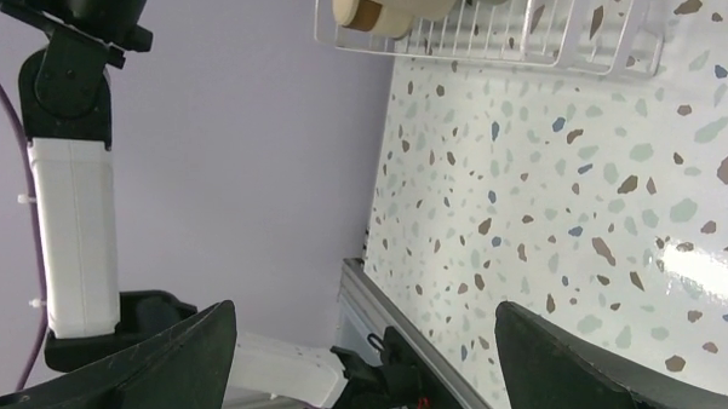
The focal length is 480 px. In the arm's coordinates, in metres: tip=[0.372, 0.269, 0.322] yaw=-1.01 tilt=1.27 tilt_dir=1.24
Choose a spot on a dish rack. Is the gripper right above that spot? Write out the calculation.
Dish rack: pixel (579, 17)
Where the gripper would land: right of the picture
Error right in the picture ≈ -0.088 m
Error up in the picture ≈ 0.168 m
Picture right, in the arm's axes = (cos(yaw), sin(yaw)) = (cos(-1.01), sin(-1.01)) = (0.532, -0.847)
Picture up, in the arm's axes = (-sin(yaw), cos(yaw)) = (0.847, 0.532)
Move = error right × picture right + error up × picture up = -0.088 × (0.532, -0.847) + 0.168 × (0.847, 0.532) = (0.095, 0.164) m
Target = tip + move = (0.372, 0.269) + (0.095, 0.164) = (0.467, 0.433) m
Length of the move = √(0.095² + 0.164²) = 0.190 m
Lined up (within 0.02 m)? 0.190 ≥ 0.02, so no
